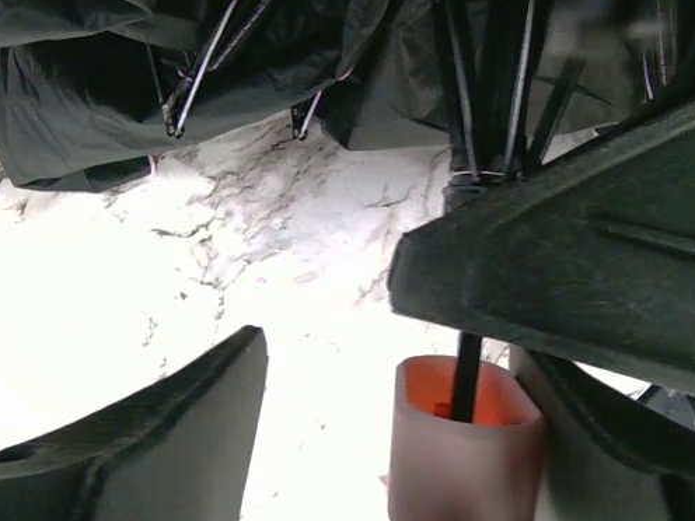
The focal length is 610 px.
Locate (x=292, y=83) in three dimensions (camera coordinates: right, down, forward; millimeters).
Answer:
(-18, -61, 213)

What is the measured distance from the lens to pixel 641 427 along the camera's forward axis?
3.17 inches

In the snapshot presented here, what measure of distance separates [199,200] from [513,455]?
0.841 feet

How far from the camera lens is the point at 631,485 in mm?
64

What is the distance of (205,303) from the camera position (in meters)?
0.320

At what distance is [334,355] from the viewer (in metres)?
0.330

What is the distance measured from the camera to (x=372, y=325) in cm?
33.8

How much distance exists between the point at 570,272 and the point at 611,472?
0.039 meters

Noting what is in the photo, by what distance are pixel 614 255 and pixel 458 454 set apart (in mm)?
44

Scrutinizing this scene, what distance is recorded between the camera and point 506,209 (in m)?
0.100

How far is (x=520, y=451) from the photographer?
0.103 meters

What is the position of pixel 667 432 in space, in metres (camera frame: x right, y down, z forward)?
(0.044, 0.024, 0.079)

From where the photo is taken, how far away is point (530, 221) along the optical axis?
0.100 meters

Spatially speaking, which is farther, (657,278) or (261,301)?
(261,301)

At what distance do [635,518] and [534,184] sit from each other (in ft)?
0.182

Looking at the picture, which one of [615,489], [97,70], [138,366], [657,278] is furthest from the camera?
[138,366]

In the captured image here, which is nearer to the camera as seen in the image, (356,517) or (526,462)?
(526,462)

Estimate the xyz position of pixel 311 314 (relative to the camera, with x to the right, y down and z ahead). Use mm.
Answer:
(-18, 29, 331)

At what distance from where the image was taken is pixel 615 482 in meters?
0.068

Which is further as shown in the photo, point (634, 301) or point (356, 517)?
point (356, 517)

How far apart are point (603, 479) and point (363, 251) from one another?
10.73 inches

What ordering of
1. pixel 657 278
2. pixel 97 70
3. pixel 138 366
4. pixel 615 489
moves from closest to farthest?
1. pixel 615 489
2. pixel 657 278
3. pixel 97 70
4. pixel 138 366

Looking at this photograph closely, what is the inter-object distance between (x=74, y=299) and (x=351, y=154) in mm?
160
